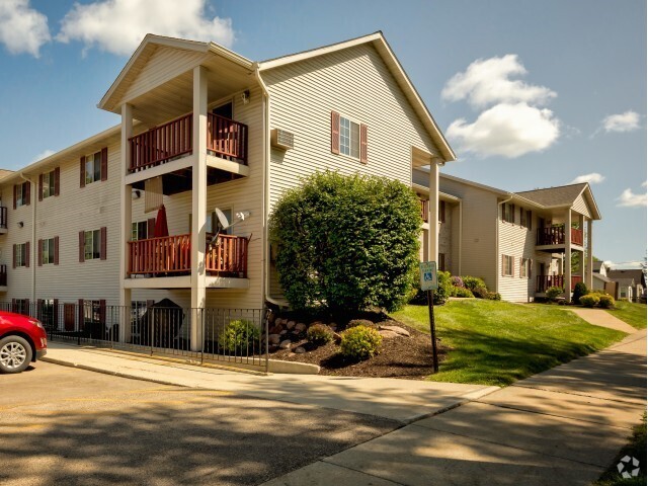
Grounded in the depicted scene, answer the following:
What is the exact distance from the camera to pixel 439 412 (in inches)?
264

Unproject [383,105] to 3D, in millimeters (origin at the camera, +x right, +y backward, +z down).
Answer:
(2309, -19484, -5349)

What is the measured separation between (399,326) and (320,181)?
446 cm

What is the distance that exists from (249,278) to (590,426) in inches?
391

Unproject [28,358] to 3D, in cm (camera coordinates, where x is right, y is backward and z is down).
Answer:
(-611, -1034, 240)

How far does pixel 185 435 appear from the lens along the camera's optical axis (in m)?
5.57

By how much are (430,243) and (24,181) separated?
21.6 meters

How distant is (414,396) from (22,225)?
2576 cm

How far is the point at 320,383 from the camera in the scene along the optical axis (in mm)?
9078

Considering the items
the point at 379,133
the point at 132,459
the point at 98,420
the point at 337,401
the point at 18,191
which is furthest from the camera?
the point at 18,191

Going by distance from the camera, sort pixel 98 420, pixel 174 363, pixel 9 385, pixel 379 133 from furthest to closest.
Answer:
pixel 379 133, pixel 174 363, pixel 9 385, pixel 98 420

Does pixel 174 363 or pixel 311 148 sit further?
pixel 311 148

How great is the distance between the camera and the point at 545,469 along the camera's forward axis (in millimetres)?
4738

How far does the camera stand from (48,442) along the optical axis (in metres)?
5.29

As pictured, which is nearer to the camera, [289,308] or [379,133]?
[289,308]

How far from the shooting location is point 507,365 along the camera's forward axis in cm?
1012

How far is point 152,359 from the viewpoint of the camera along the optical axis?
12297 millimetres

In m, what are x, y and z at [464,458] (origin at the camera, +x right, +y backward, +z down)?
(1.39, -4.95, 2.13)

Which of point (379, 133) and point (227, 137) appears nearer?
point (227, 137)

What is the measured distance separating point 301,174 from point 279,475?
1196 centimetres

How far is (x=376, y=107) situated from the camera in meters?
19.1

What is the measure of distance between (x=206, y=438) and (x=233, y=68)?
10923mm

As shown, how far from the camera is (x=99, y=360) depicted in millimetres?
11938
